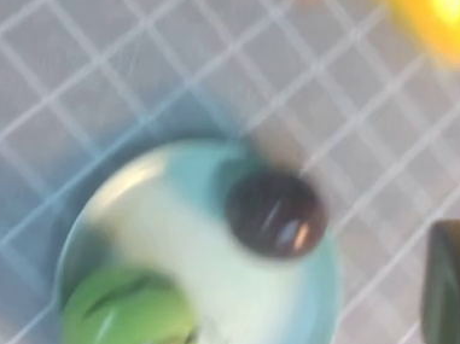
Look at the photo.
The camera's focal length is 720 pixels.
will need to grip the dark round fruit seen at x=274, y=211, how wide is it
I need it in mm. About 62 millimeters
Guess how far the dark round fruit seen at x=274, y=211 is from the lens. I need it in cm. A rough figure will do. About 43 centimeters
